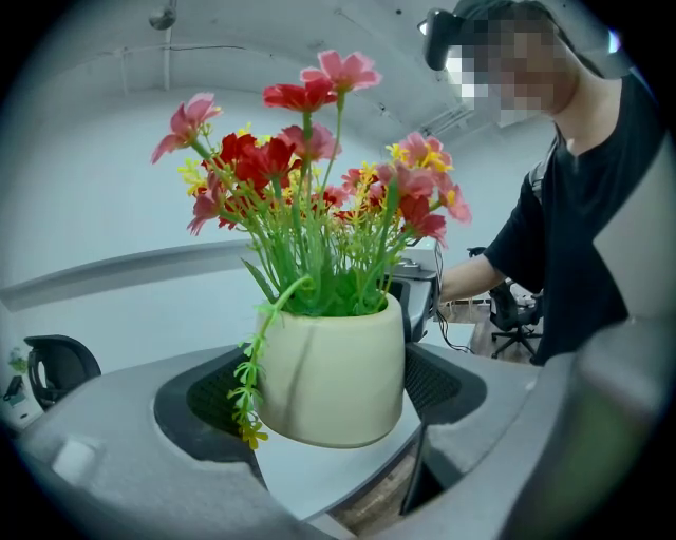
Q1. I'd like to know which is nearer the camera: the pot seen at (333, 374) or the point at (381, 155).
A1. pot seen at (333, 374)

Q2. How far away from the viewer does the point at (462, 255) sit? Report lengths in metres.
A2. 2.50

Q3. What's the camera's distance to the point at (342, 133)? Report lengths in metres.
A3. 1.66

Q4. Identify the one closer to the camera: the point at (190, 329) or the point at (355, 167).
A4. point at (190, 329)

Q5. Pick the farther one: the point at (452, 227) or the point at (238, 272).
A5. point at (452, 227)

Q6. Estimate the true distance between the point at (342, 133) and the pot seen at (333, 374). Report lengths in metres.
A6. 2.36

